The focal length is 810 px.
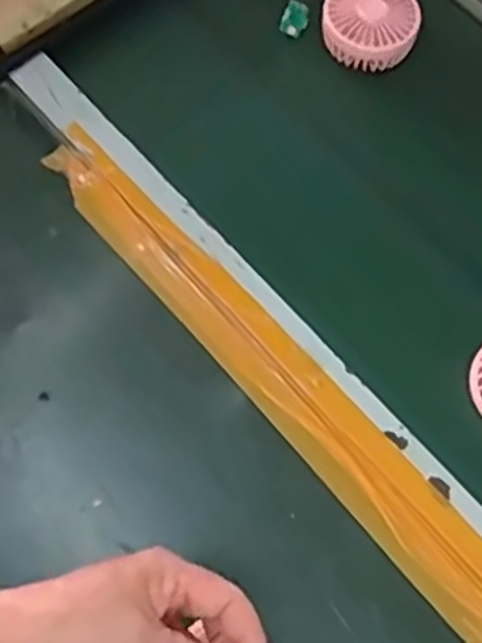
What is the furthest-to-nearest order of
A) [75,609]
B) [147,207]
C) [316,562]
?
1. [147,207]
2. [316,562]
3. [75,609]

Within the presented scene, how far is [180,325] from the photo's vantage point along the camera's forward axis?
670mm

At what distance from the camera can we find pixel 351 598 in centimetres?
62.1

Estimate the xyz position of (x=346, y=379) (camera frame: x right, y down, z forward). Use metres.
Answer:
(0.085, 0.047, 0.650)

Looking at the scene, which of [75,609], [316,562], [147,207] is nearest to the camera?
[75,609]

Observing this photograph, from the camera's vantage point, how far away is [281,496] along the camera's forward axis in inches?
25.41

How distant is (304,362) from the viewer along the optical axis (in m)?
0.657

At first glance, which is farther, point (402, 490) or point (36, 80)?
point (36, 80)

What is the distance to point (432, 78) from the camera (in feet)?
2.582

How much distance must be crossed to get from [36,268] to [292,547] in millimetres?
312

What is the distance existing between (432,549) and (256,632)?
0.886 ft

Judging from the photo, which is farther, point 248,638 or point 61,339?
point 61,339

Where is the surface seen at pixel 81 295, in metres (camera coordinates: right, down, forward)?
(-0.133, -0.022, 0.686)

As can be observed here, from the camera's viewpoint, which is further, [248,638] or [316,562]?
[316,562]

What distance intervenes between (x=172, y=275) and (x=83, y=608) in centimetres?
36.4

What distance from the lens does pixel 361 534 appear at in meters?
0.635

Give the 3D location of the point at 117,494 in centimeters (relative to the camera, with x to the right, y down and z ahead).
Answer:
(-9.5, 13.3, 63.8)

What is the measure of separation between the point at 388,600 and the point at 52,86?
0.534 meters

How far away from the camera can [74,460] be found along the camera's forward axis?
64.5cm

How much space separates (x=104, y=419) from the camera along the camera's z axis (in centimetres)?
65.3

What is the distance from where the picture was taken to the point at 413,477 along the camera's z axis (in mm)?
634

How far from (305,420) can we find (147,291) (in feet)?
0.557

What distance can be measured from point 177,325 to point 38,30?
1.030 feet
